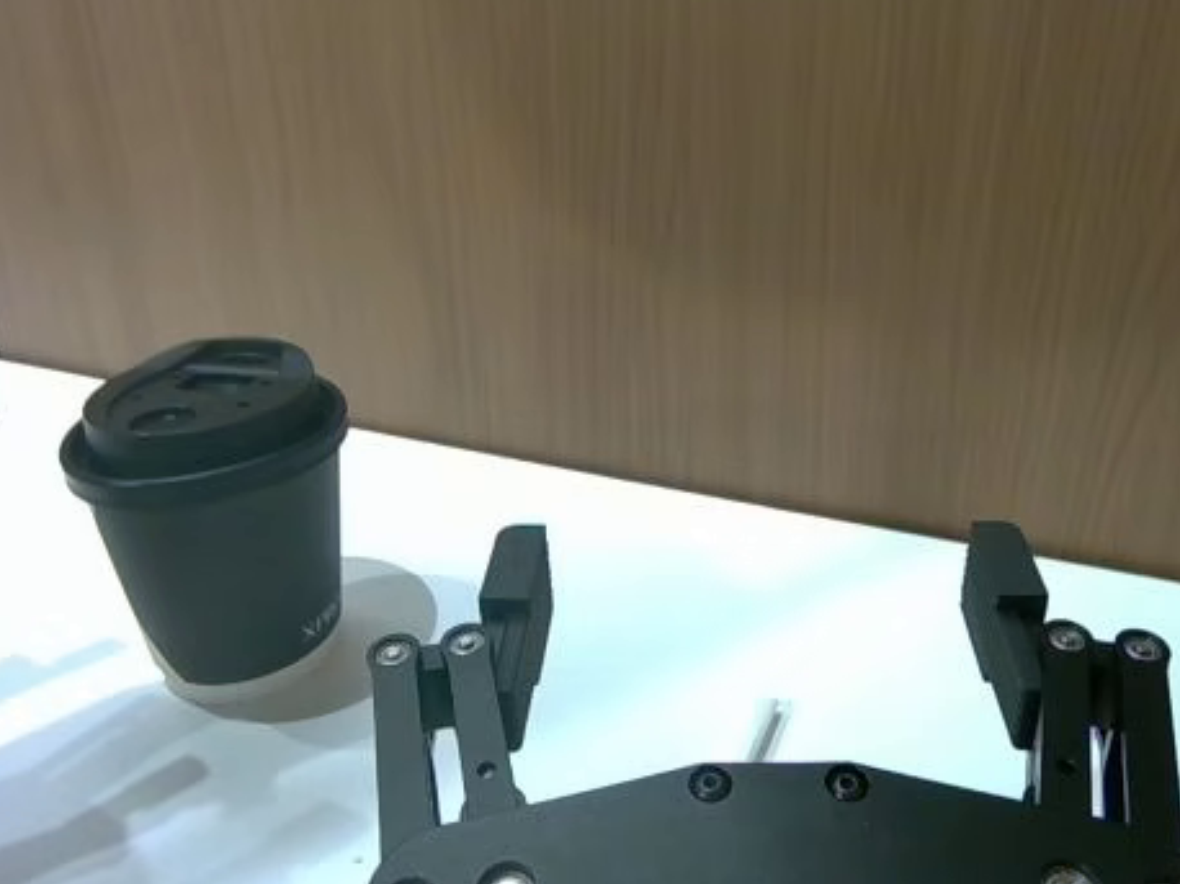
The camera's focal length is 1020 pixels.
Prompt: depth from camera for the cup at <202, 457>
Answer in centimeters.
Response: 30.6 centimeters

